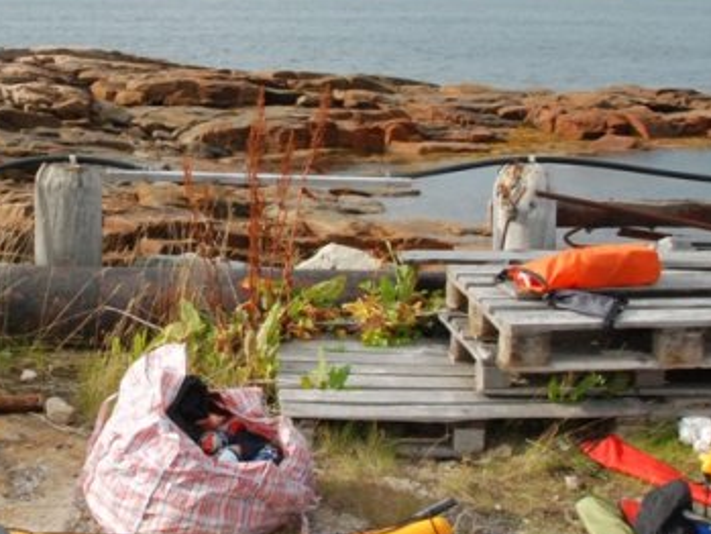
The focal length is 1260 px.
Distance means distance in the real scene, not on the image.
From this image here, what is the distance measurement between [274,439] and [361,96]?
24712mm

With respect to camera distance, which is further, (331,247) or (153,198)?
(153,198)

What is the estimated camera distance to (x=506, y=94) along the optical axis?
33.2 meters

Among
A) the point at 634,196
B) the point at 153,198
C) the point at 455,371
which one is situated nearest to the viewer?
the point at 455,371

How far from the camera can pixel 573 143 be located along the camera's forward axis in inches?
1091

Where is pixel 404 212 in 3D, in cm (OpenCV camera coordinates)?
(74, -84, 1968)

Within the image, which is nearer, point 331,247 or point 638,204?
point 638,204

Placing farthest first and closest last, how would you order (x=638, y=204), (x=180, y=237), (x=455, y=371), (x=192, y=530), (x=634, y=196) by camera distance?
(x=634, y=196) → (x=180, y=237) → (x=638, y=204) → (x=455, y=371) → (x=192, y=530)

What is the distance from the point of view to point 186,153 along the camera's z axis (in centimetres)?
2368

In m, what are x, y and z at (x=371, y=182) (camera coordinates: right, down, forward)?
(0.10, -0.54, 8.06)

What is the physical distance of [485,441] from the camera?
647 cm

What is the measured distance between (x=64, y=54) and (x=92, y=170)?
2926 cm

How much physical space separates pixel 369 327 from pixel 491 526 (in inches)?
73.4

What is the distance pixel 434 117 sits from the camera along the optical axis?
2888 cm

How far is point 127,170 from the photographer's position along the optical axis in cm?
830

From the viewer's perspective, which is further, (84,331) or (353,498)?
(84,331)

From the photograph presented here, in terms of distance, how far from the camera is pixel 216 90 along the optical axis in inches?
1159

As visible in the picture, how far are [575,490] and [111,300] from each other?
3.02 m

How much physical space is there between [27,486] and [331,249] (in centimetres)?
508

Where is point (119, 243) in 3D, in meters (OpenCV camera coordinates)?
(-2.50, -0.24, 13.18)

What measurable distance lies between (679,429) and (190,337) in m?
2.59

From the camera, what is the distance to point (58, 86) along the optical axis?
92.9ft

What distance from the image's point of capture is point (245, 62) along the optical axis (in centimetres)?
5376
